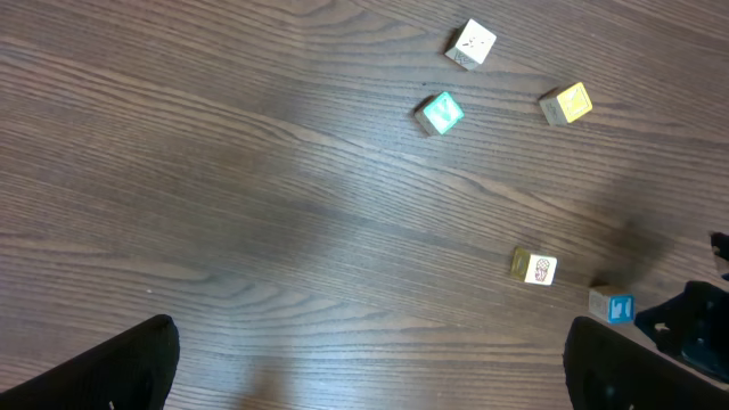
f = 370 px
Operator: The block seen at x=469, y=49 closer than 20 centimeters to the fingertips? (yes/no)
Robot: no
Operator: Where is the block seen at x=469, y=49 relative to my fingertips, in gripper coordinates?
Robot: right 9.5 centimeters, up 5.2 centimeters and forward 29.6 centimeters
